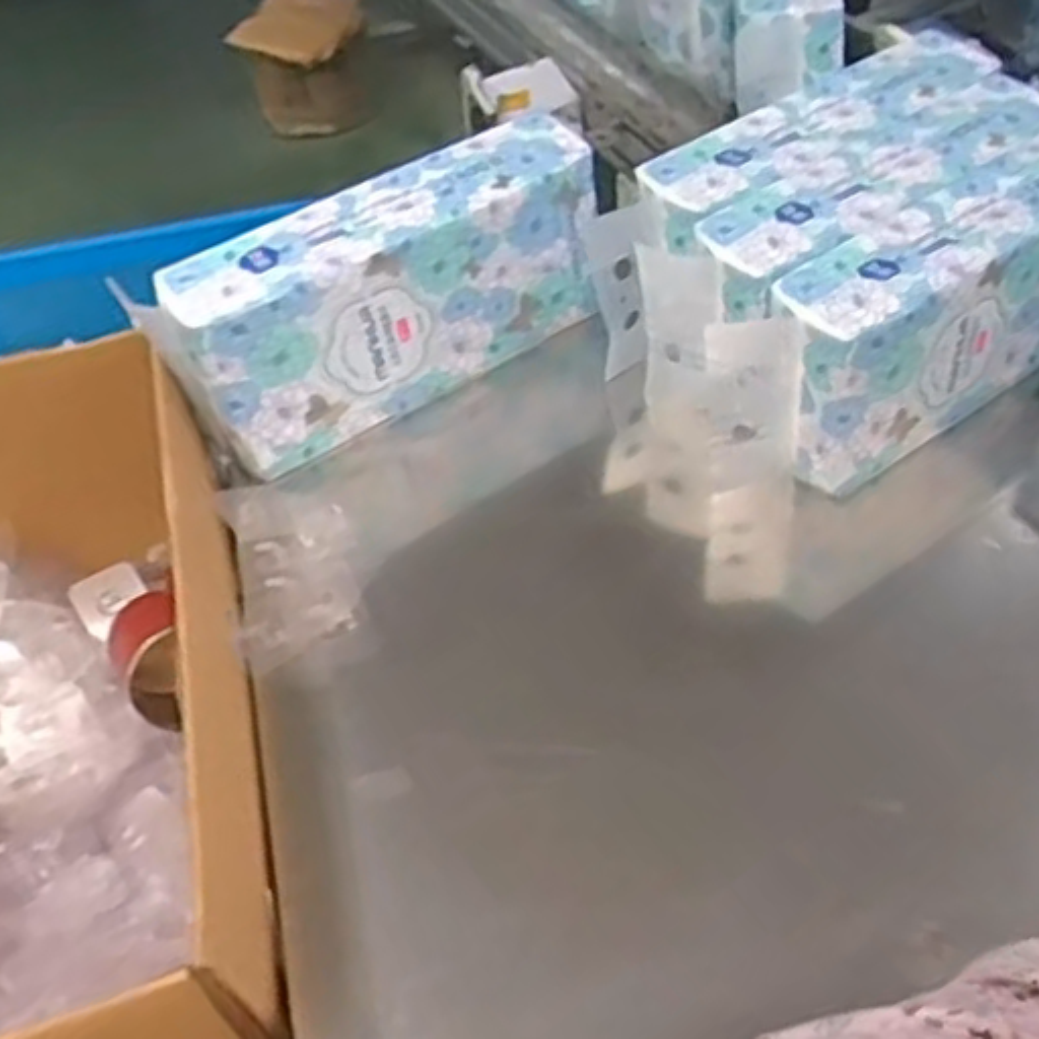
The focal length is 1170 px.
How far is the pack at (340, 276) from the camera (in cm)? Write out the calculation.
Endpoints: (172, 371), (593, 178)
Actual size ≈ 38.2 cm
Size in the image = sqrt((593 - 172)^2 + (371 - 178)^2) = 463 px
Depth = focal length * actual size / size in the image = 1170 * 38.2 / 463 = 96.5 cm
